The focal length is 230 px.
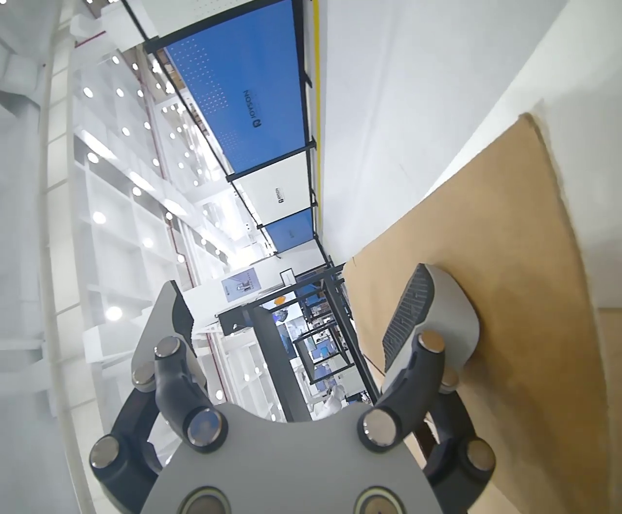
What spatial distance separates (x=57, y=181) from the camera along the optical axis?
2833 millimetres

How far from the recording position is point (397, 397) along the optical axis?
0.063 meters

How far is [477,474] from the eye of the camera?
59 mm

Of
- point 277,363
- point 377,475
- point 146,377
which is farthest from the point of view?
point 277,363

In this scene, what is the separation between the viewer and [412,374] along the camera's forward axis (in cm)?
6.7

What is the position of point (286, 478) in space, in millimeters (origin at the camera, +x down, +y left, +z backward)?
(45, 4, -49)

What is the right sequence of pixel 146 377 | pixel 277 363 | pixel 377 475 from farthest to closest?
pixel 277 363, pixel 146 377, pixel 377 475

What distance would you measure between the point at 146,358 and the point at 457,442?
0.348ft

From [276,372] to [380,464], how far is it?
0.921 m

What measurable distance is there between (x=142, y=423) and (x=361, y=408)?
0.068 m

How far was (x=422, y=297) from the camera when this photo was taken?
0.087 m

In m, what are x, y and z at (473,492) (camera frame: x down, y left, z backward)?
(0.060, -0.045, -0.058)

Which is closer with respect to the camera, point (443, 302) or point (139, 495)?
point (139, 495)

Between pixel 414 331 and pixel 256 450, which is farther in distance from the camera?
pixel 414 331

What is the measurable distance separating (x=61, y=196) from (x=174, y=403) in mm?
4224

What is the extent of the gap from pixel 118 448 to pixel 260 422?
4.2 cm

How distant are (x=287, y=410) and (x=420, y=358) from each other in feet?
3.054

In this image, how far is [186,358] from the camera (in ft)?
0.257

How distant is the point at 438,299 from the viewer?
0.266ft

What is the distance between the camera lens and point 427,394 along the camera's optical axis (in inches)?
2.51

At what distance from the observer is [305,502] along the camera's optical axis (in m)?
0.046

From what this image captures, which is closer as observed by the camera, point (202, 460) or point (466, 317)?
point (202, 460)

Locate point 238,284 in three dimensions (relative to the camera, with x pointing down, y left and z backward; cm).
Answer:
(38.6, 115.9, -417.7)
